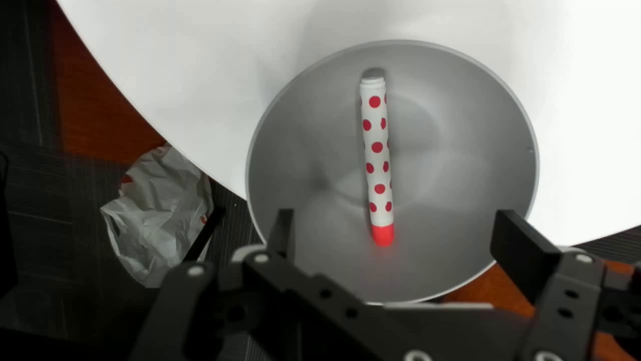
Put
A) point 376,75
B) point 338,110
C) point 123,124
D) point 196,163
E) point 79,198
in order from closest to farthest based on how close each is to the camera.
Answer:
point 376,75 → point 338,110 → point 196,163 → point 123,124 → point 79,198

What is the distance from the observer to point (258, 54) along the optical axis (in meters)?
0.247

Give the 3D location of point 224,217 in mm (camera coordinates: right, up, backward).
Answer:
(-314, -113, -1162)

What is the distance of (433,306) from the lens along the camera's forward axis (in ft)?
0.318

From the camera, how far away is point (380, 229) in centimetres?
26.5

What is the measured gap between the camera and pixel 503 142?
229 millimetres

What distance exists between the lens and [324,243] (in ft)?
0.862

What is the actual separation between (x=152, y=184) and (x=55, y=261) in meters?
0.669

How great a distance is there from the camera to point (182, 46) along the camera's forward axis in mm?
246

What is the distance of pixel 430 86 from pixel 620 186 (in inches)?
6.76

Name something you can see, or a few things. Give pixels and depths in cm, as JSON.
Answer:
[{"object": "marker", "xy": [377, 155], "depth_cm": 24.1}]

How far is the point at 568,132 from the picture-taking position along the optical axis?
263 mm

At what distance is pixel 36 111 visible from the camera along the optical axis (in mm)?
1035

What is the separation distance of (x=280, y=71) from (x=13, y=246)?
4.669 ft

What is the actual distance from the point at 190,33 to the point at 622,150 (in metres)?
0.314

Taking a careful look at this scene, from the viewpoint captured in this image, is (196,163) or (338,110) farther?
(196,163)

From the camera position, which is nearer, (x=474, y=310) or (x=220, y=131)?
(x=474, y=310)

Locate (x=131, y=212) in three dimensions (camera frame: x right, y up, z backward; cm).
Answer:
(-42.5, -6.8, -81.5)
